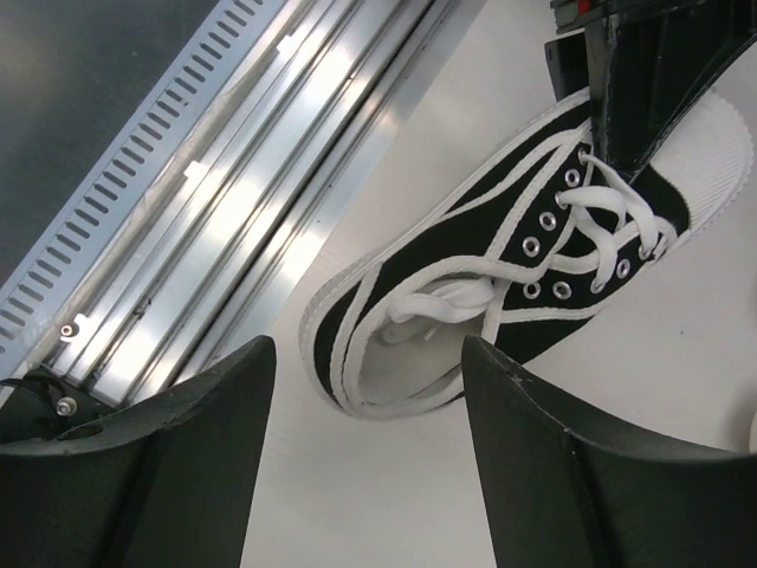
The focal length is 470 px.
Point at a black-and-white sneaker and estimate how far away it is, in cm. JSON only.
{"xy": [532, 245], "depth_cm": 19.6}
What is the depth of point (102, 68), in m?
0.336
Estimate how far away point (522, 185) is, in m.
0.200
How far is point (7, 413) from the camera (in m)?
0.311
